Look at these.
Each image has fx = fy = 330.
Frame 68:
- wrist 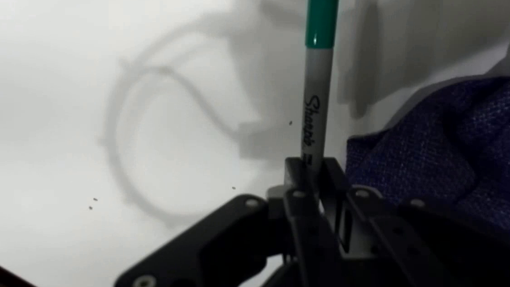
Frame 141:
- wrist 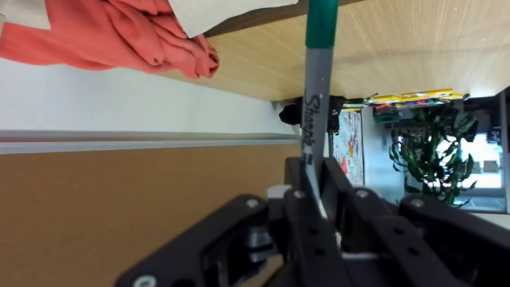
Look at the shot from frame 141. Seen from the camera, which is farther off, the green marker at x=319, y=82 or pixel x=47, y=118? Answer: pixel x=47, y=118
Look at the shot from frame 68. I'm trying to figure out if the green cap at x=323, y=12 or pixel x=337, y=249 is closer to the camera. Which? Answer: pixel x=337, y=249
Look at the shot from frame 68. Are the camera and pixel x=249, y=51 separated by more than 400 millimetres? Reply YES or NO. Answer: NO
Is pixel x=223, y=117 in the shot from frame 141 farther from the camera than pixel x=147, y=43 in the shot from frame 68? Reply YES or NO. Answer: YES
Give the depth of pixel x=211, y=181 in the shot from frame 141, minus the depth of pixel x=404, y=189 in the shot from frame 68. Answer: 897 millimetres
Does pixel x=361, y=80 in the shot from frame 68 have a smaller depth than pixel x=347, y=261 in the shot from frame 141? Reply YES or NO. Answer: NO
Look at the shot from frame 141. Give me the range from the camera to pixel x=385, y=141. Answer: 5375 millimetres
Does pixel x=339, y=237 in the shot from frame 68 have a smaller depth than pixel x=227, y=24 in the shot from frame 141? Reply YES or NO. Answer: YES
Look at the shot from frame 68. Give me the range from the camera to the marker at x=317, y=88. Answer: 149 millimetres
